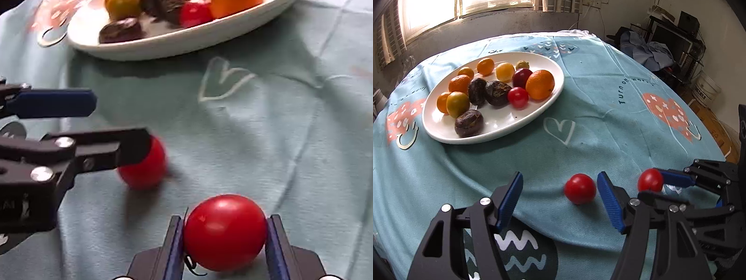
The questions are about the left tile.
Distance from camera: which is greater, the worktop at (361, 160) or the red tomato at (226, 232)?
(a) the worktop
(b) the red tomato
(a)
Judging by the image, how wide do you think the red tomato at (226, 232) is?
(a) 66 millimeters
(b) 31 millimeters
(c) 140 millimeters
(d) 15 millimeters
(b)
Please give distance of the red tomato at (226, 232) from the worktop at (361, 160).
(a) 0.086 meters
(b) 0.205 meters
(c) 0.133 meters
(a)
